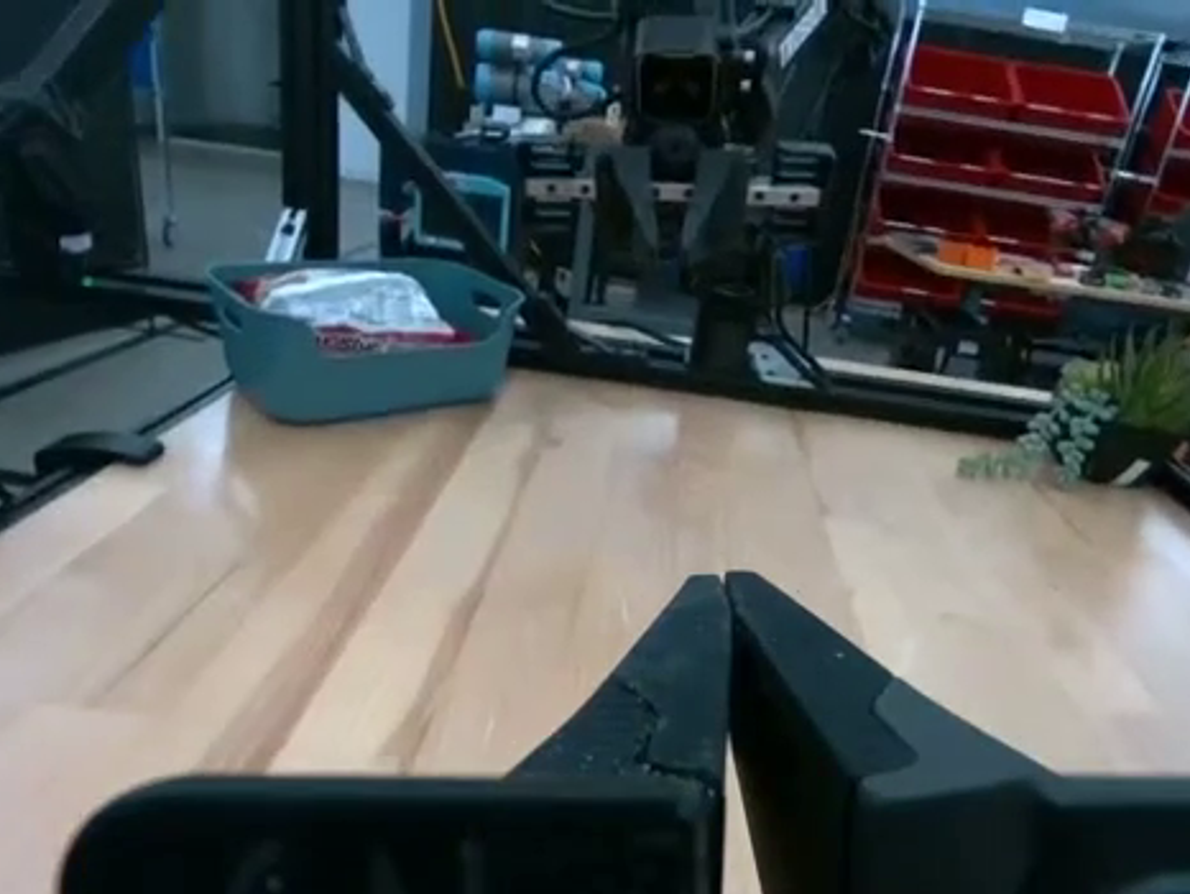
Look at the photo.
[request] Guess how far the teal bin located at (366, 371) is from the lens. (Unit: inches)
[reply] 21.6 inches
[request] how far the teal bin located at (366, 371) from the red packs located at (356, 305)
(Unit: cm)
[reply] 5.0 centimeters
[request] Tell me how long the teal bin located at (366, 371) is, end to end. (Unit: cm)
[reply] 19.5 centimeters
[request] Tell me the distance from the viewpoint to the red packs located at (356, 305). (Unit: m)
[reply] 0.562 meters
